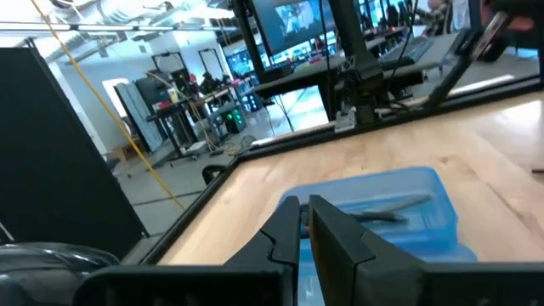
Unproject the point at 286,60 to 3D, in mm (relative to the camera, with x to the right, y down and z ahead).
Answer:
(50, -405, 1169)

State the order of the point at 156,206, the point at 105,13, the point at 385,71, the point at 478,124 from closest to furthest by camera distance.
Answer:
the point at 478,124, the point at 385,71, the point at 156,206, the point at 105,13

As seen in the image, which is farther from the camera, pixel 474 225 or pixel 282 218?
pixel 474 225

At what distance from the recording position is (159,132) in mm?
4744

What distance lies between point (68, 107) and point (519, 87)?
237.2cm

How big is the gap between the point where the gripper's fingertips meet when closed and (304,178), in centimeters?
44.5

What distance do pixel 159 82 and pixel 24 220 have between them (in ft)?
10.74

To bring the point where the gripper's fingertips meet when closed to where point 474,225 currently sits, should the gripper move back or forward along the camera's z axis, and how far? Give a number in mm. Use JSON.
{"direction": "forward", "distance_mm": 188}

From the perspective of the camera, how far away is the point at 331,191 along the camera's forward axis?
0.42 m

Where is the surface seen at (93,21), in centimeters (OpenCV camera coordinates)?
(-261.3, -194.8, 395.0)

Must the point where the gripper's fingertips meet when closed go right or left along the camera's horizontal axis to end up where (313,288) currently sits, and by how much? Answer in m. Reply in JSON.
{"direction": "right", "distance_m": 0.032}

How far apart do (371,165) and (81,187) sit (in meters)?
2.01

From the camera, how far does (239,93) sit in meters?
4.74

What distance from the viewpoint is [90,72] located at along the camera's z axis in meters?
4.31

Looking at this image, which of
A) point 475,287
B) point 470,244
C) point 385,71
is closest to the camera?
point 475,287

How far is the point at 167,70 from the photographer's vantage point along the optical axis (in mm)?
4404

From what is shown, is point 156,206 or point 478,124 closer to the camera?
point 478,124

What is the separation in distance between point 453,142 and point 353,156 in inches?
7.01

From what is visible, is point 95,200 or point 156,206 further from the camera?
point 156,206

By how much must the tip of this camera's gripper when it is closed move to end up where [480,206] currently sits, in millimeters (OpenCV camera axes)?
(232, 40, 211)

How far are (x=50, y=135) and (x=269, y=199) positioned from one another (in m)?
1.86

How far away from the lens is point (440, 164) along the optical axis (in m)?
0.43

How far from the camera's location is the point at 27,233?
1463 mm

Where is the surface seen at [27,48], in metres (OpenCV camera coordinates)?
(-1.563, -0.680, 1.730)

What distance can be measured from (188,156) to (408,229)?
425.3 cm

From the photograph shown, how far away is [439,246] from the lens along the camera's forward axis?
25.8 centimetres

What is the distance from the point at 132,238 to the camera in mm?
2190
